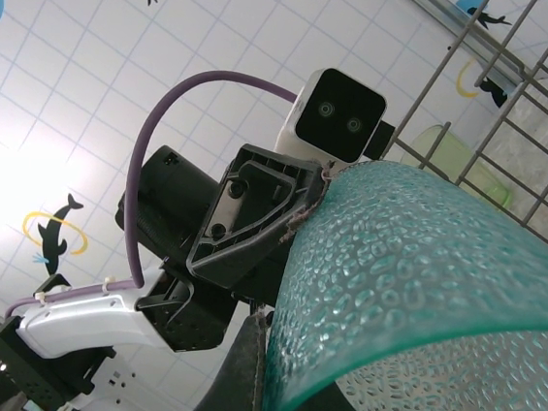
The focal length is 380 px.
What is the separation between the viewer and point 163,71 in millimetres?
714

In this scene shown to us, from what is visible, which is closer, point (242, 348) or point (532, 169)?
point (242, 348)

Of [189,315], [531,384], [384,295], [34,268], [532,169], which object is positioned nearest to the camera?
[384,295]

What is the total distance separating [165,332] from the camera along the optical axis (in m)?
0.30

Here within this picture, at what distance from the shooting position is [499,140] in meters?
0.64

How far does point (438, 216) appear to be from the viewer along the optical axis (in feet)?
0.27

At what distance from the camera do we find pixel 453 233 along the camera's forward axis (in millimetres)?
74

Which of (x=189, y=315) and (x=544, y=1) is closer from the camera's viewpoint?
(x=189, y=315)

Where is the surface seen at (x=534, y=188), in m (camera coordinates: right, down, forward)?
(0.343, -0.022, 0.501)

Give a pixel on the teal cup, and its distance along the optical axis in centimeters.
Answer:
(407,283), 6.2 centimeters

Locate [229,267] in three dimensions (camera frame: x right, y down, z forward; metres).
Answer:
(-0.019, 0.026, 0.164)

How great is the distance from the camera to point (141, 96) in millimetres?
723

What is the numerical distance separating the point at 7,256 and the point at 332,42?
79.8 centimetres

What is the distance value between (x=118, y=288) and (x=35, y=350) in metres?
0.13

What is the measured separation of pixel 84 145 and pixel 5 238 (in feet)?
0.88

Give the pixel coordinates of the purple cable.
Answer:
(145, 134)

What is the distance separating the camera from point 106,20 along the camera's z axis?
689 mm

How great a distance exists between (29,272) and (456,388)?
2.947ft

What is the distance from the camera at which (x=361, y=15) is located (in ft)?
2.31
